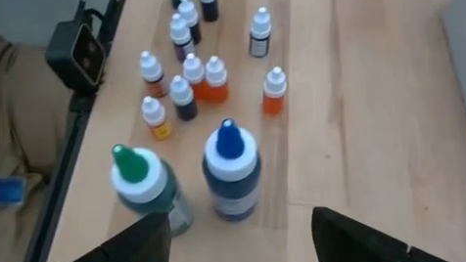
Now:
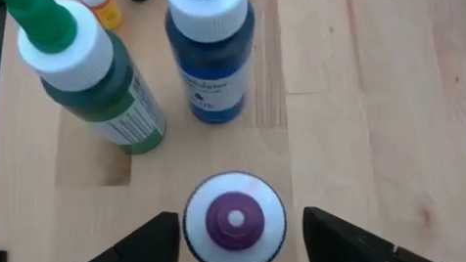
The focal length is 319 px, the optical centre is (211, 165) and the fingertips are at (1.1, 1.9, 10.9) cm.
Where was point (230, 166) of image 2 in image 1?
[238, 256]
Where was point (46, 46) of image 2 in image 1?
[129, 180]
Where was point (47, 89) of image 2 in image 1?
[121, 200]
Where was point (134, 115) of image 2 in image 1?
[173, 215]
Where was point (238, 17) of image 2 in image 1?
[249, 168]
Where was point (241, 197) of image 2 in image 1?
out of view
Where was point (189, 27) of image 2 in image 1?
[217, 173]
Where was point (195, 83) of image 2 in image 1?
[218, 199]
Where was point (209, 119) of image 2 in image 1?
[227, 218]
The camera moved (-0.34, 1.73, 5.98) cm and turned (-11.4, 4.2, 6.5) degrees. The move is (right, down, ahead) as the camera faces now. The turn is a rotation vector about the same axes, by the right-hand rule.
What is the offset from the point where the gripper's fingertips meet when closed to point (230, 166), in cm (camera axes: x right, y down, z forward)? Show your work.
Match in image 1: (238, 256)
Lens distortion: small
With the camera's turn undone = (238, 256) rotated by (11.4, -4.2, -6.5) degrees = (220, 188)
Parallax in y = 188 - 166 = 22 px
Pixels from centre = 188 - 165 = 23 px
Depth = (focal length * move down - pixels from centre * move ahead) / parallax = (319 * 1.73 - 23 * 5.98) / 22 = (551.87 - 137.54) / 22 = 414.33 / 22 = 18.8 cm
Right of the camera = (x - centre x) * depth / focal length = (230 - 211) * 18.8 / 319 = 1.1 cm
Down from the camera = (y - centre y) * depth / focal length = (166 - 165) * 18.8 / 319 = 0.1 cm
From the fingertips = (right, down, depth) - fingertips = (1.1, 0.1, 18.8) - (1.1, 1.9, 10.9) = (0.0, -1.8, 7.9) cm
Between the fingers? no
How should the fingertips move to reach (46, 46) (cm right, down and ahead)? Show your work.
Match in image 1: (129, 180)
Lens distortion: small
With the camera's turn undone = (129, 180) rotated by (11.4, -4.2, -6.5) degrees = (101, 127)
Parallax in y = 127 - 46 = 81 px
Pixels from centre = 127 - 165 = -38 px
Depth = (focal length * move down - pixels from centre * move ahead) / parallax = (319 * 1.73 - (-38) * 5.98) / 81 = (551.87 - (-227.24)) / 81 = 779.11 / 81 = 9.6 cm
Right of the camera = (x - centre x) * depth / focal length = (46 - 211) * 9.6 / 319 = -5.0 cm
Down from the camera = (y - centre y) * depth / focal length = (46 - 165) * 9.6 / 319 = -3.6 cm
From the fingertips = (right, down, depth) - fingertips = (-5.0, -3.6, 9.6) - (1.1, 1.9, 10.9) = (-6.1, -5.5, -1.3) cm
Between the fingers? no
